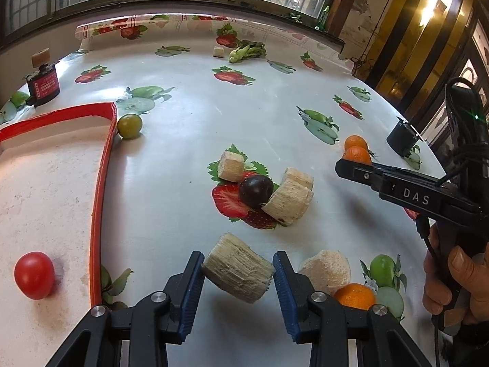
With only the camera's flash lighting them and equally reflective surfaces, which should I tell someone will look brighter, the beige cylindrical chunk or the green fruit at [130, 126]? the beige cylindrical chunk
If the green fruit at [130, 126] is tapped gently on its right side as the camera sees it, so it shifts a bit, are the dark plum and the green fruit at [130, 126] closer together or further apart afterwards? further apart
If the arm is centered on the green fruit at [130, 126] and needs to be centered on the beige cylindrical chunk, does it move left or right in the camera view? right
Would the test x > width / 2 evaluate to true for the red tray at [101, 197]? no
To get the beige cylindrical chunk sharp after focusing on the green fruit at [130, 126], would the focus have to move farther out? no
Suppose the left side of the image were blacked out. Would the part of the red tray at [101, 197] be hidden? yes
